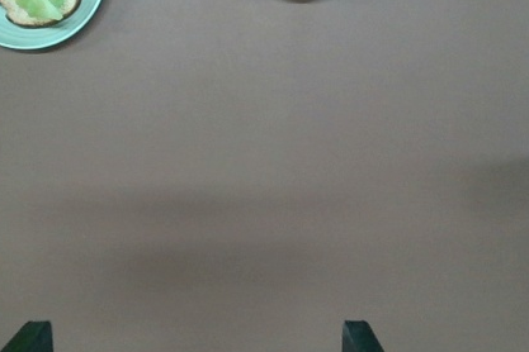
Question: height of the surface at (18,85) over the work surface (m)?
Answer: 0.000 m

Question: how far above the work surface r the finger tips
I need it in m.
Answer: 0.471 m

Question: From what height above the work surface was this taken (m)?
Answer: 0.626 m

